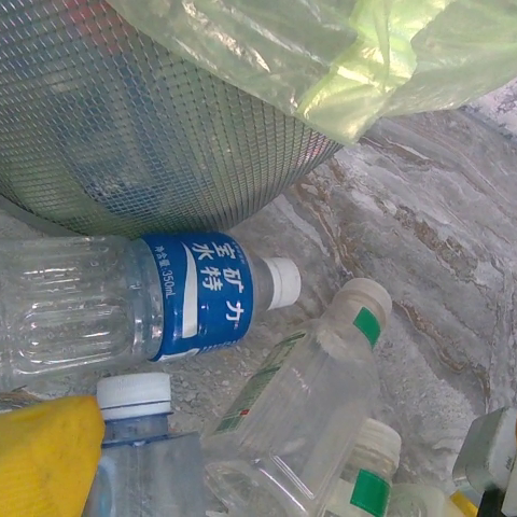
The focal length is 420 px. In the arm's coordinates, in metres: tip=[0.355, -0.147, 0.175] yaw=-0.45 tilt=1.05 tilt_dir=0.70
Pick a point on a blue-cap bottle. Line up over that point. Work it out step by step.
Blue-cap bottle: at (131, 452)
Where the gripper would land: (153, 442)
Error right in the image ≈ -0.007 m
Error up in the image ≈ -0.004 m
Image right, in the arm's axes = (cos(yaw), sin(yaw)) = (cos(-0.45), sin(-0.45)) = (0.900, -0.435)
Image up, in the arm's axes = (-sin(yaw), cos(yaw)) = (0.435, 0.900)
Move = error right * image right + error up * image up = -0.007 * (0.900, -0.435) + (-0.004) * (0.435, 0.900) = (-0.008, -0.001) m
Target = tip + move = (0.355, -0.147) + (-0.008, -0.001) = (0.347, -0.148) m
Length of the move = sqrt((-0.008)^2 + (-0.001)^2) = 0.008 m
Lined up already (within 0.02 m)? 0.008 < 0.02, so yes
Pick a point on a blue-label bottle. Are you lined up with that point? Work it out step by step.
Blue-label bottle: at (167, 306)
Where the gripper would land: (153, 442)
Error right in the image ≈ -0.007 m, ignoring height (the point only appears right of the landing spot because of the viewpoint)
Error up in the image ≈ 0.053 m
Image right, in the arm's axes = (cos(yaw), sin(yaw)) = (cos(-0.45), sin(-0.45)) = (0.900, -0.435)
Image up, in the arm's axes = (-sin(yaw), cos(yaw)) = (0.435, 0.900)
Move = error right * image right + error up * image up = -0.007 * (0.900, -0.435) + 0.053 * (0.435, 0.900) = (0.017, 0.051) m
Target = tip + move = (0.355, -0.147) + (0.017, 0.051) = (0.372, -0.096) m
Length of the move = sqrt(0.017^2 + 0.051^2) = 0.054 m
Lined up (within 0.02 m)? 0.054 >= 0.02, so no
